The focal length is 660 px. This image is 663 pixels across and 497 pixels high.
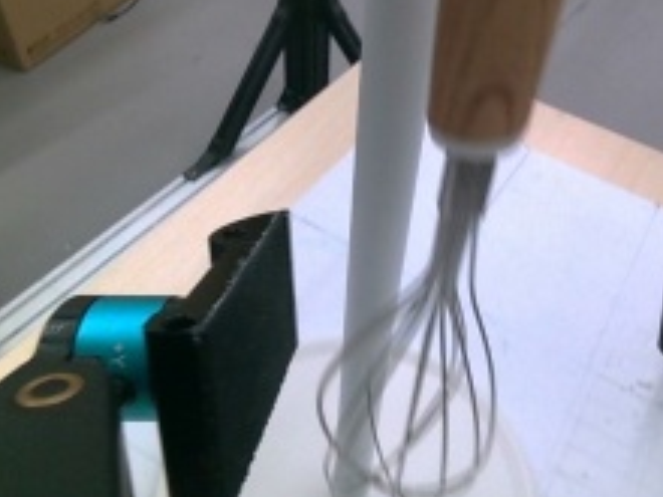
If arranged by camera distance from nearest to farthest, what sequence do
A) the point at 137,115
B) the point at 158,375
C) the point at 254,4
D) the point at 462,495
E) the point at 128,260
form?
the point at 158,375 < the point at 462,495 < the point at 128,260 < the point at 137,115 < the point at 254,4

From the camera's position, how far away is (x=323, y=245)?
1.645ft

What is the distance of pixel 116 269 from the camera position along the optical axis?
0.51 meters

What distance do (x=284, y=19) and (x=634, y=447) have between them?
1.19m

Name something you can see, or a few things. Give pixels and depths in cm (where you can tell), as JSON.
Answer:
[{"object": "whisk", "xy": [504, 4]}, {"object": "pole", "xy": [393, 170], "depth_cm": 18.8}]

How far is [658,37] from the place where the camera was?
6.193ft

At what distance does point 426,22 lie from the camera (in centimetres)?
15.4

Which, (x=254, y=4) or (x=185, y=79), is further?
(x=254, y=4)

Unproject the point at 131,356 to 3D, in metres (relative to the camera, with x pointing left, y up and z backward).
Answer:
(0.023, -0.012, -0.079)

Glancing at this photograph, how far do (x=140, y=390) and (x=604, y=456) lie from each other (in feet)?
1.26

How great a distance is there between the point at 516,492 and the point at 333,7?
3.906 ft

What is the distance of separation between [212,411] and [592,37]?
206.4 cm

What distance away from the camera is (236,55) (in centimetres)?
177.0

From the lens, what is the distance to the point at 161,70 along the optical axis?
5.604 ft

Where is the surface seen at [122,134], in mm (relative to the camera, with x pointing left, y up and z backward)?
(464, 259, -1538)

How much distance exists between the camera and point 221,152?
1.48 m

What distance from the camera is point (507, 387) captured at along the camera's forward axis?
42.5cm
